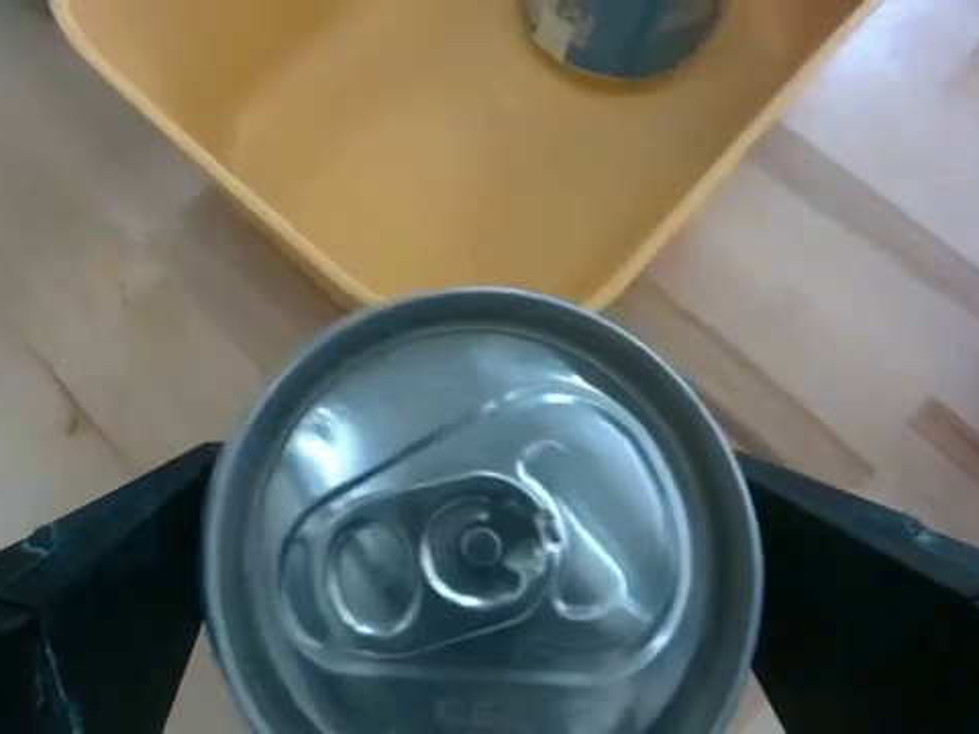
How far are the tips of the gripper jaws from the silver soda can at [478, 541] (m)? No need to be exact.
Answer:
0.03 meters
